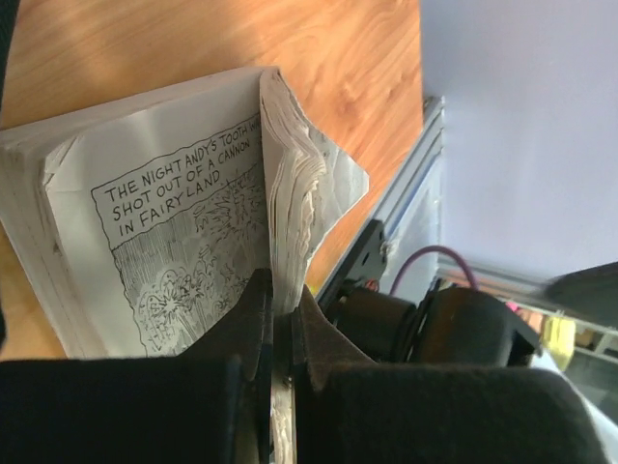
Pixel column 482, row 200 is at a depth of 609mm.
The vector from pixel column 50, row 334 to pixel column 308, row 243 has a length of 109mm.
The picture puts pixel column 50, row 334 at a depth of 151mm.
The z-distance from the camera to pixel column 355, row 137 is 339mm.
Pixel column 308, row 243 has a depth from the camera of 118mm.
